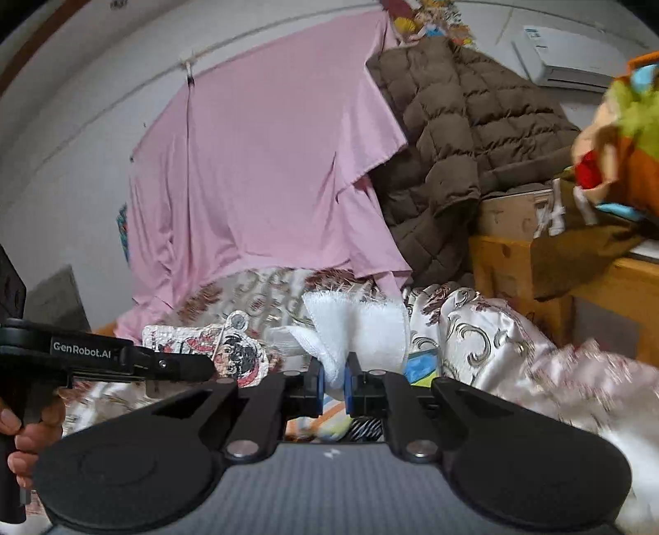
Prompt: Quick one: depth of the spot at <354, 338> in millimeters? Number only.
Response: 132

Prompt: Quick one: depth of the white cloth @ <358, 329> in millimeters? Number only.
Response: 134

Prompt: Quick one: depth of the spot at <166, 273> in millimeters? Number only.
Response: 1125

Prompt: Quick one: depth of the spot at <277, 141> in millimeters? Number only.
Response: 1026

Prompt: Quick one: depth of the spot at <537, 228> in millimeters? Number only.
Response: 349

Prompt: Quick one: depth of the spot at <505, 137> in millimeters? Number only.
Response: 538

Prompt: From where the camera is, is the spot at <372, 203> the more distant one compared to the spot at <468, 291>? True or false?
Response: true

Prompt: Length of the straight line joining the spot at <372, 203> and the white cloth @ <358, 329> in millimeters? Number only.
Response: 655

